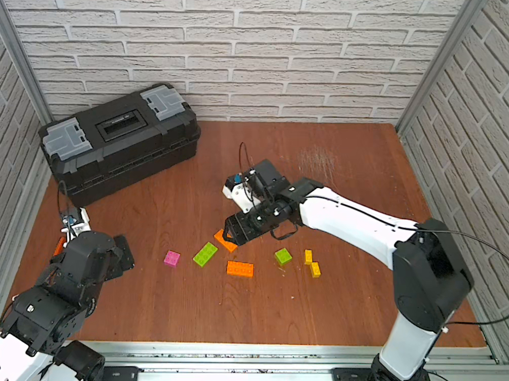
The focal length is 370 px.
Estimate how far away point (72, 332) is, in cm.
51.0
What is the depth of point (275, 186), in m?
0.715
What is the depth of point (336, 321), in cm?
84.1
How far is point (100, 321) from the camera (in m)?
0.843
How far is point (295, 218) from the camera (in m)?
0.654
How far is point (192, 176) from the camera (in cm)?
110.0
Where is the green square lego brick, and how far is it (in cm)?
(283, 257), 92.7 cm
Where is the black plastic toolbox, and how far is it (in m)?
(95, 161), 0.926 m
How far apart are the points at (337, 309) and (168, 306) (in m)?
0.395
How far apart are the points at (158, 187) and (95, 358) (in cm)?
50.2
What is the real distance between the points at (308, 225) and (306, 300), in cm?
32.7
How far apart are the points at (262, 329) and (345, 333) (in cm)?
18.8
